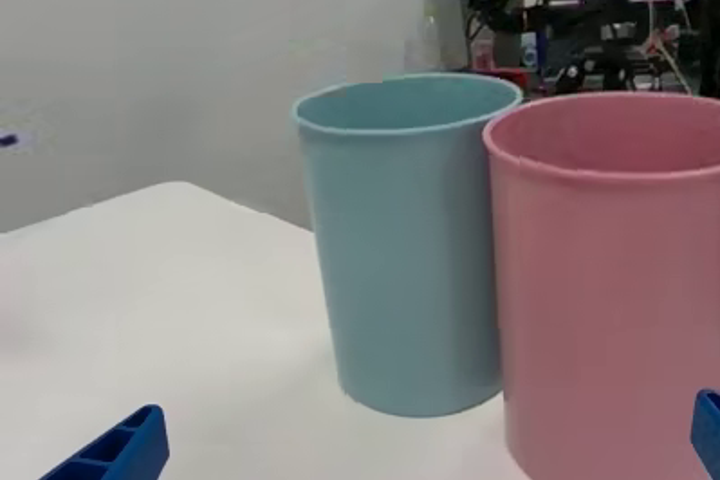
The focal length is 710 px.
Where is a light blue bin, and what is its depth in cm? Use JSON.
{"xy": [401, 195], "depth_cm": 45.0}
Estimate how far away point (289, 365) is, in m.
0.60
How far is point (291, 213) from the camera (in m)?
1.88
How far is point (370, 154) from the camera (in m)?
0.44
